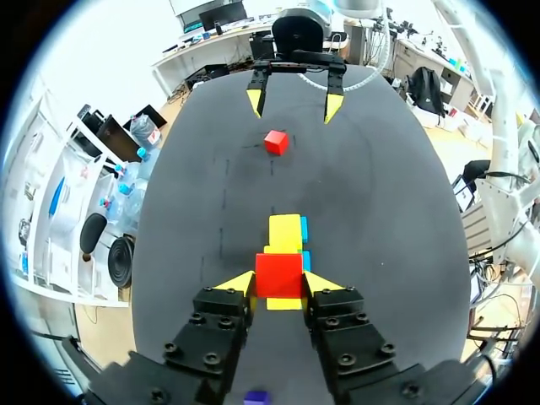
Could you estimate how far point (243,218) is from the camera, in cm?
Around 27.7 centimeters.
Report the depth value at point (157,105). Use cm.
The camera is 186.4 centimeters from point (157,105).
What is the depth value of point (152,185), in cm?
Looks like 33.8 centimeters.
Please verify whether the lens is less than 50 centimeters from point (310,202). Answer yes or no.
yes
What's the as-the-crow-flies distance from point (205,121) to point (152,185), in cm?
20.7 centimeters
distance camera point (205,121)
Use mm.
Around 395 millimeters.
